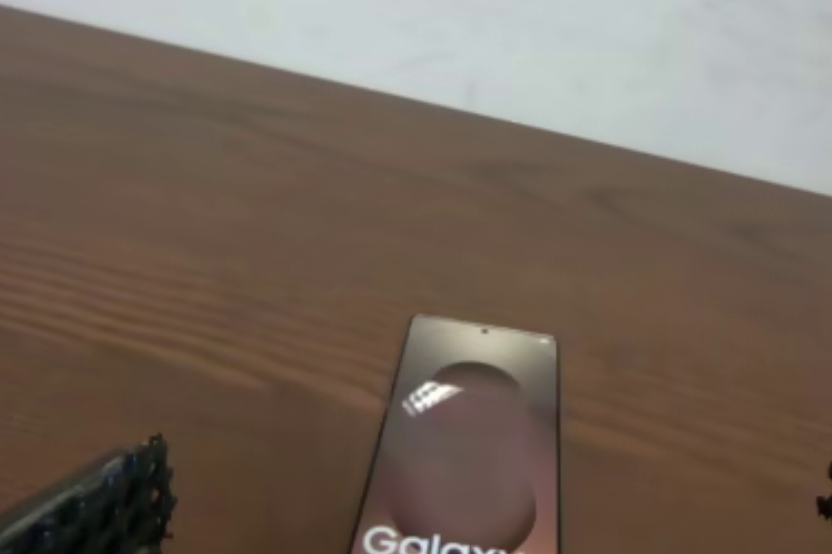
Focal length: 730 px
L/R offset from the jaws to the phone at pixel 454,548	2.2 cm left
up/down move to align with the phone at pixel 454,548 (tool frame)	14.0 cm down
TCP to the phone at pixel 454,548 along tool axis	11.2 cm
